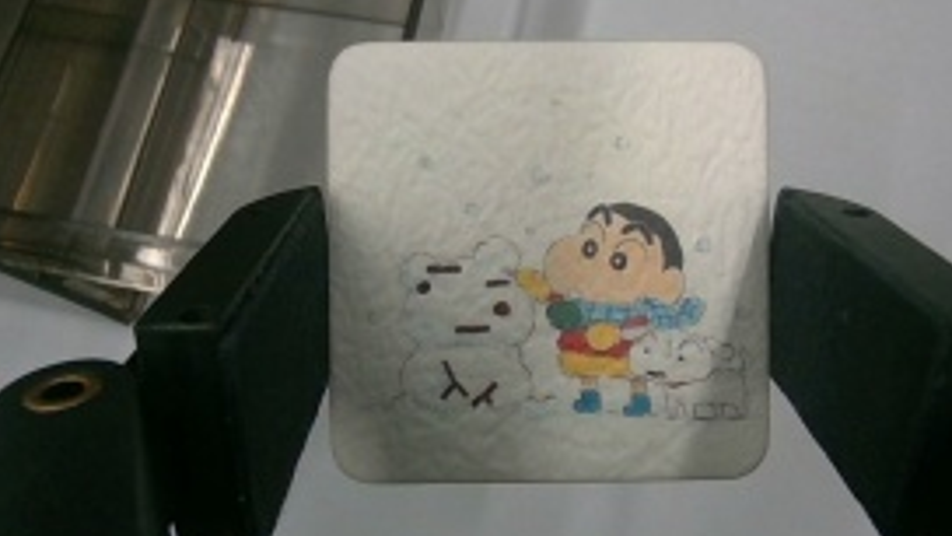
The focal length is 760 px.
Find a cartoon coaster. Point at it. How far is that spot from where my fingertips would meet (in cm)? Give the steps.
Where the fingertips would meet: pixel (565, 290), depth ≈ 11.2 cm
Cartoon coaster: pixel (544, 166), depth ≈ 9.5 cm
Forward = object depth - fingertip depth = 9.5 - 11.2 = -1.7 cm
Right of the fingertips ≈ -0.4 cm
Down from the fingertips ≈ -1.6 cm
Straight-line distance = √(forward² + right² + down²) = √((-1.7)² + (-0.4)² + (-1.6)²) = 2.4 cm
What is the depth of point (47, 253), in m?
0.175
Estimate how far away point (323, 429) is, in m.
0.199
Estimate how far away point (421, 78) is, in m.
0.096
